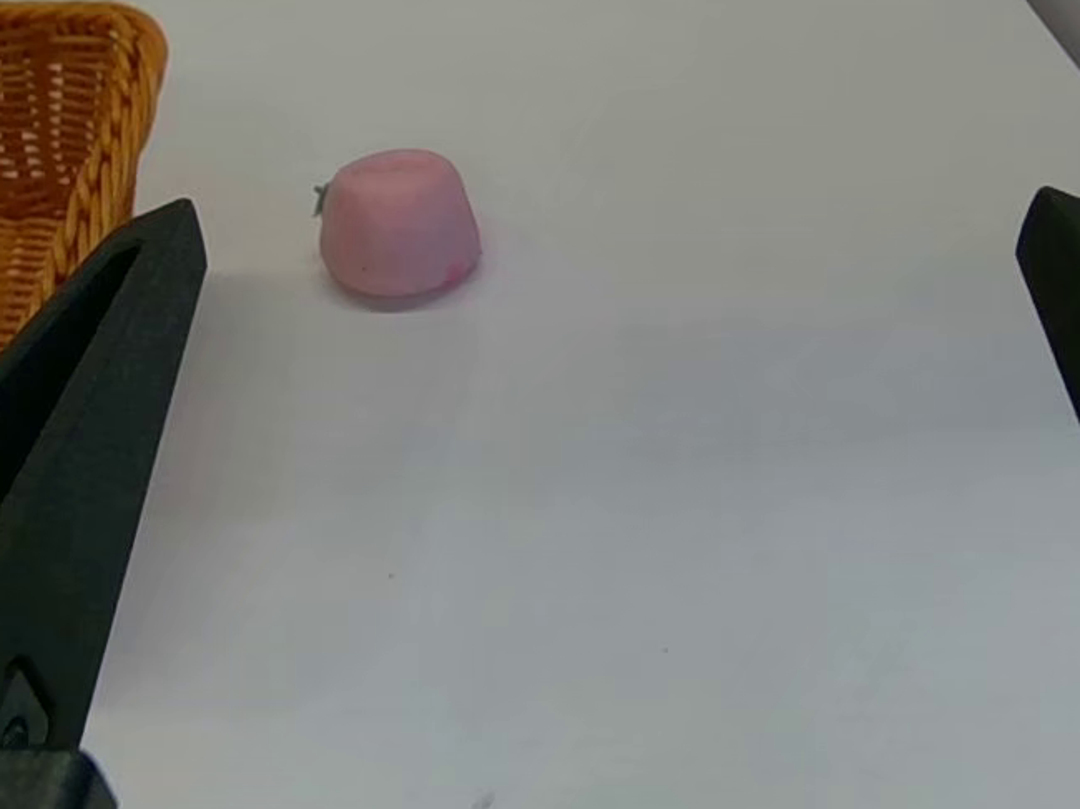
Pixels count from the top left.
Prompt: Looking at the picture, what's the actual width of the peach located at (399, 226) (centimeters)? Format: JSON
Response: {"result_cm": 6.4}

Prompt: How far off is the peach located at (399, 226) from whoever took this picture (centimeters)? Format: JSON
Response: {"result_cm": 42.6}

